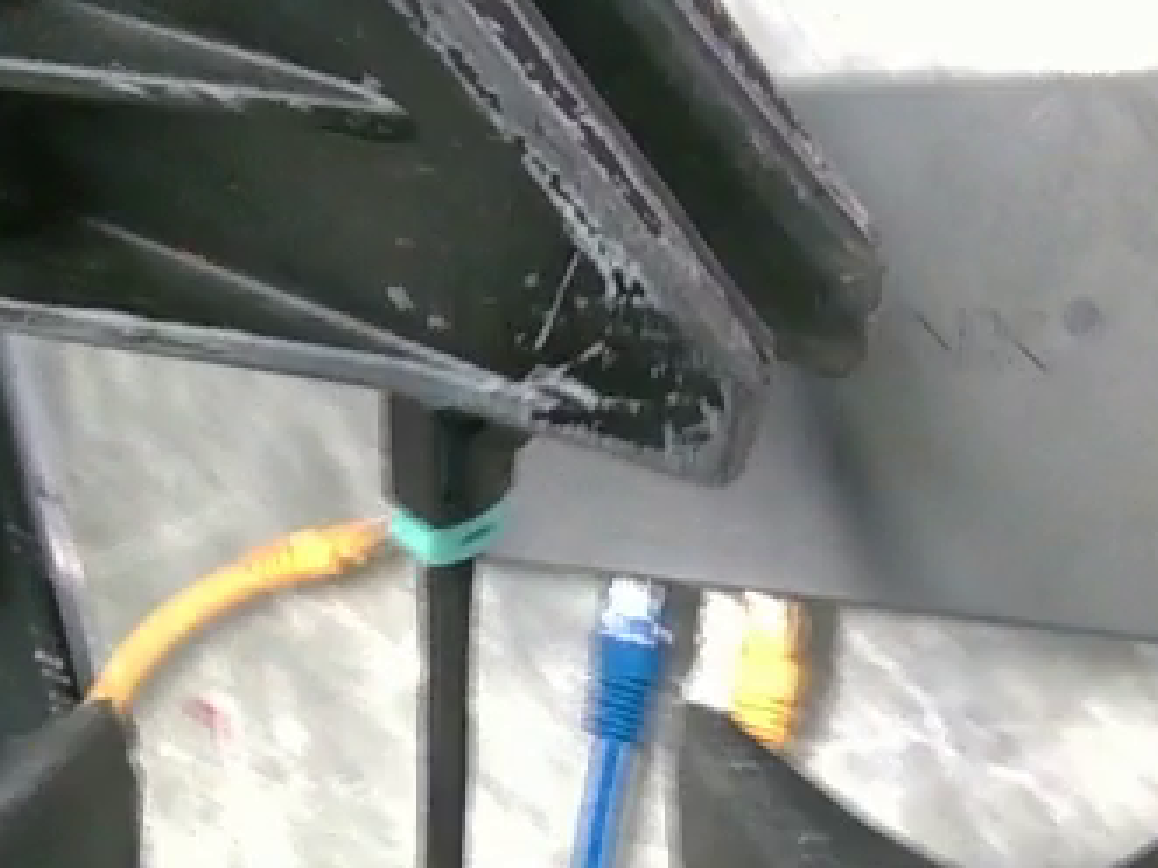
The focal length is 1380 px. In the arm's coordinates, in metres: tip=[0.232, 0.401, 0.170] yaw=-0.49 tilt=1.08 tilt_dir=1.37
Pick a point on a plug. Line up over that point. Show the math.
Plug: pixel (442, 477)
Going straight down, the gripper lands at: (789, 744)
Gap right in the picture ≈ 0.013 m (measured parallel to the ground, though from here the point appears left of the landing spot)
Gap up in the picture ≈ 0.025 m
Picture right, in the arm's axes = (cos(yaw), sin(yaw)) = (cos(-0.49), sin(-0.49)) = (0.882, -0.471)
Picture up, in the arm's axes = (-sin(yaw), cos(yaw)) = (0.471, 0.882)
Move = gap right · picture right + gap up · picture up = 0.013 · (0.882, -0.471) + 0.025 · (0.471, 0.882) = (0.023, 0.016) m
Goal = tip + move = (0.232, 0.401) + (0.023, 0.016) = (0.255, 0.417) m
Distance to move = √(0.023² + 0.016²) = 0.028 m
Lined up before the move (within 0.02 m)? 0.028 ≥ 0.02, so no
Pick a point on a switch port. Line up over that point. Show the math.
Switch port: pixel (1051, 330)
Going straight down, the gripper lands at: (789, 744)
Gap right in the picture ≈ 0.056 m
Gap up in the picture ≈ 0.071 m
Picture right, in the arm's axes = (cos(yaw), sin(yaw)) = (cos(-0.49), sin(-0.49)) = (0.882, -0.471)
Picture up, in the arm's axes = (-sin(yaw), cos(yaw)) = (0.471, 0.882)
Move = gap right · picture right + gap up · picture up = 0.056 · (0.882, -0.471) + 0.071 · (0.471, 0.882) = (0.083, 0.036) m
Goal = tip + move = (0.232, 0.401) + (0.083, 0.036) = (0.315, 0.437) m
Distance to move = √(0.083² + 0.036²) = 0.090 m
Lined up before the move (within 0.02 m)? 0.090 ≥ 0.02, so no
